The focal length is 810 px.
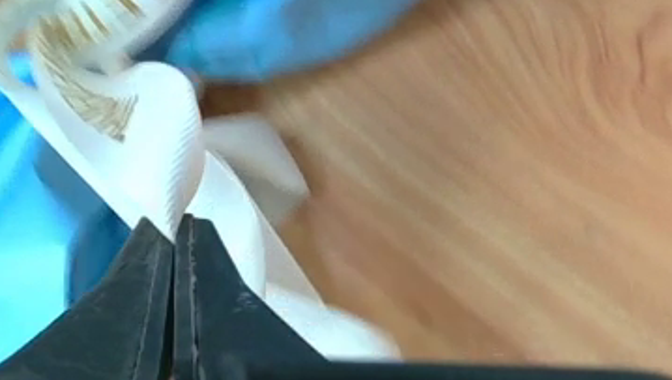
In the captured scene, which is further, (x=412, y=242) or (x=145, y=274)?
(x=412, y=242)

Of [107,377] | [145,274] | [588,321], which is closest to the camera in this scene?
[107,377]

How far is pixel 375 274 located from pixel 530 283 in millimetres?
46

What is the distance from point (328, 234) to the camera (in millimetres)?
270

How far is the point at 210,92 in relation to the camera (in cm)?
28.2

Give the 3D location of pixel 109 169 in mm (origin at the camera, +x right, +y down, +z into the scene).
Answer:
(-51, -4, 175)

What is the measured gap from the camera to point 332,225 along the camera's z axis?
270mm

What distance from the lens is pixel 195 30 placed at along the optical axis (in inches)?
8.90

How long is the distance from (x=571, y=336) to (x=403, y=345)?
0.158 feet

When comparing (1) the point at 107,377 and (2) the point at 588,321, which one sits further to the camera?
(2) the point at 588,321

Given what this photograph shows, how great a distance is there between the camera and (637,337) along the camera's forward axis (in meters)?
0.251

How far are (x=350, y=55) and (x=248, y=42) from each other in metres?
0.056

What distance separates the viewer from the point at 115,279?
10.5cm

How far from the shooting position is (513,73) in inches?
10.37

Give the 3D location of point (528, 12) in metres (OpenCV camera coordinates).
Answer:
(0.059, -0.056, 0.264)

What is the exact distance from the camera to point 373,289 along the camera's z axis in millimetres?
266

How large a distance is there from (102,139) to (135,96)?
1.7 cm

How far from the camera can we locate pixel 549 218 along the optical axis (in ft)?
0.846

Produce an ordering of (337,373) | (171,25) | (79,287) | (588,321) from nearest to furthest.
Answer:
(337,373) → (79,287) → (171,25) → (588,321)

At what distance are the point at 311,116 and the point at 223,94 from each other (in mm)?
33

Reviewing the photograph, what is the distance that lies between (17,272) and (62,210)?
0.019 meters

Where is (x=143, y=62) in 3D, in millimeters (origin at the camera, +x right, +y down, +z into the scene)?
(-50, -33, 204)

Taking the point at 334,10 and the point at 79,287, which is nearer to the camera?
the point at 79,287
